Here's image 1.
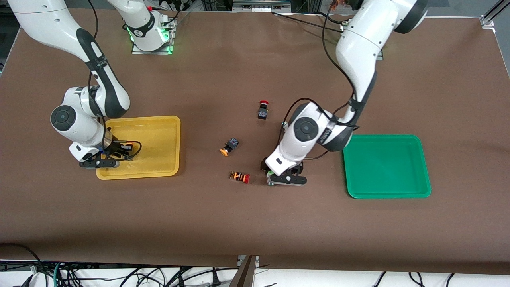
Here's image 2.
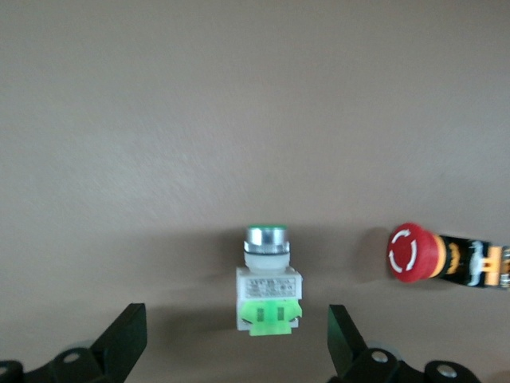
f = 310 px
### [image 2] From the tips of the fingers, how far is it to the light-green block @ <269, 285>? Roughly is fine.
2 cm

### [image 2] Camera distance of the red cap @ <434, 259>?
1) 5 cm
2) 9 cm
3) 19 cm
3) 19 cm

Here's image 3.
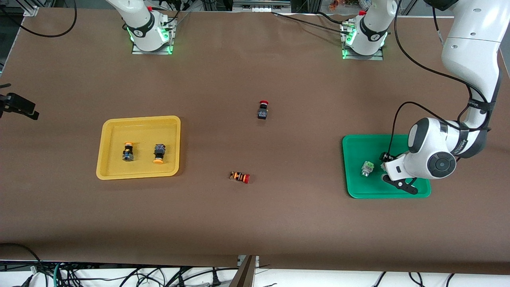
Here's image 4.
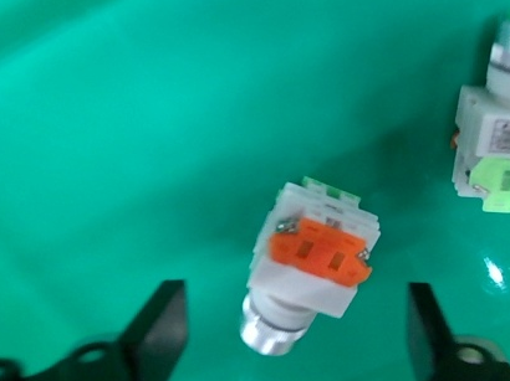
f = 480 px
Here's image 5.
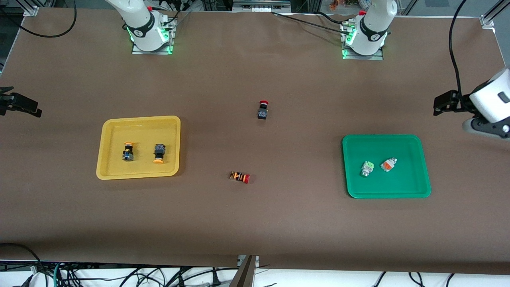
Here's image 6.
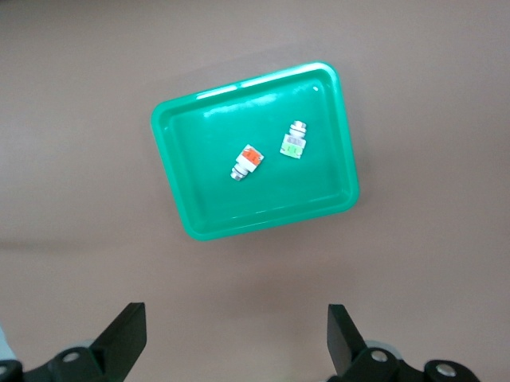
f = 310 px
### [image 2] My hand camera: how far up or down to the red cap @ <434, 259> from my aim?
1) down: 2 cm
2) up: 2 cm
2) up: 2 cm

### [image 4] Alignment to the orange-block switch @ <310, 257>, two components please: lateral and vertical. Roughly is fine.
Right: 0 cm, up: 2 cm

